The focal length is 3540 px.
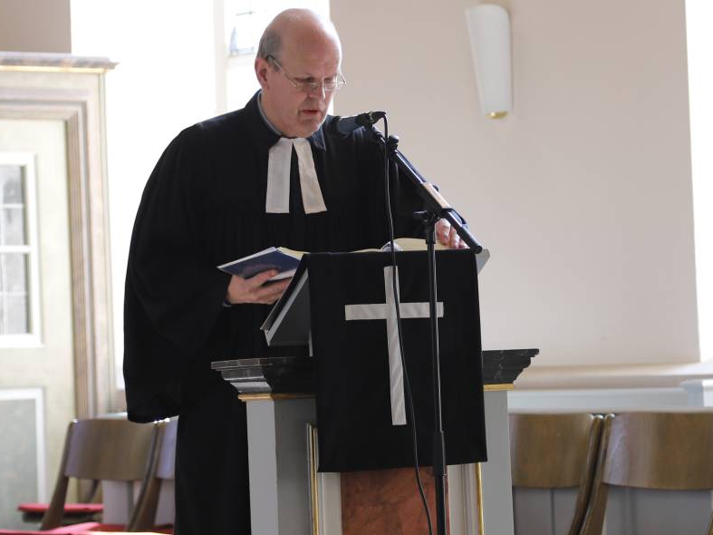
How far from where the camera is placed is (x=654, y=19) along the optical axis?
1257cm

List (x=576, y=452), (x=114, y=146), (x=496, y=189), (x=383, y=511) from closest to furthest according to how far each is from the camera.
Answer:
(x=383, y=511), (x=576, y=452), (x=496, y=189), (x=114, y=146)

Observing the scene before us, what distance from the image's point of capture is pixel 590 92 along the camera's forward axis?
12.9 metres

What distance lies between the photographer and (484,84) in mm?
13340

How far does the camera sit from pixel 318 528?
6.31 m

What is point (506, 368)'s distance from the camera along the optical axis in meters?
6.77

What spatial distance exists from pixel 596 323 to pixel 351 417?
6.69 m

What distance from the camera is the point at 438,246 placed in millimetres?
7015

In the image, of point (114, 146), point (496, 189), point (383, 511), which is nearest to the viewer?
point (383, 511)

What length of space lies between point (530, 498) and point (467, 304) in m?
5.02

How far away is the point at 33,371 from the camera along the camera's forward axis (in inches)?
587

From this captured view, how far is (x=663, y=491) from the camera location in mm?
10799

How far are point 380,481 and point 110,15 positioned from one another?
10044mm

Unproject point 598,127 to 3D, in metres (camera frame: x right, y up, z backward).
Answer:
(0.88, 0.51, -12.87)

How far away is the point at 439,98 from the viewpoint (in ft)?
45.4

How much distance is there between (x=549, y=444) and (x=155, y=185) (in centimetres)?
386

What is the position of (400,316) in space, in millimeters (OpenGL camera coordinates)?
(81, -88, -6446)

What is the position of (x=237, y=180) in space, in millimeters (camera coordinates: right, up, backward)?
(-259, 189, -7732)

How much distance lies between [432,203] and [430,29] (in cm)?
744

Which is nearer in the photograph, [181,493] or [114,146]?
[181,493]

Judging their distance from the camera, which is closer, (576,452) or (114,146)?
(576,452)

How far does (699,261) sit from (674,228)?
193 millimetres

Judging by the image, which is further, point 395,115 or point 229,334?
point 395,115
